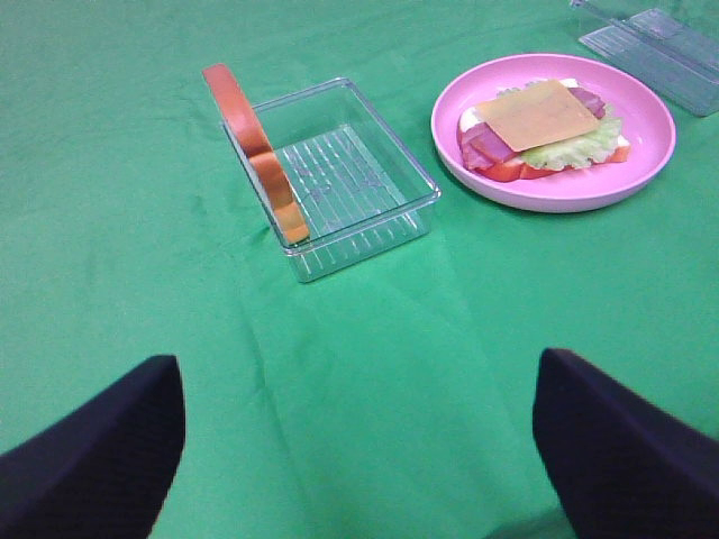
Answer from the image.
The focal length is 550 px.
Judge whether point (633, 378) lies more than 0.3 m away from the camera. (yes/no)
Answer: Yes.
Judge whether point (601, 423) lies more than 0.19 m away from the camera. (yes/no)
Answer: No.
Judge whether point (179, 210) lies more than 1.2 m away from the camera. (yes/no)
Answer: No.
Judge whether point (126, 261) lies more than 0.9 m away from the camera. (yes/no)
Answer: No.
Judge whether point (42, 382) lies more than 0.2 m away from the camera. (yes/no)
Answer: Yes.
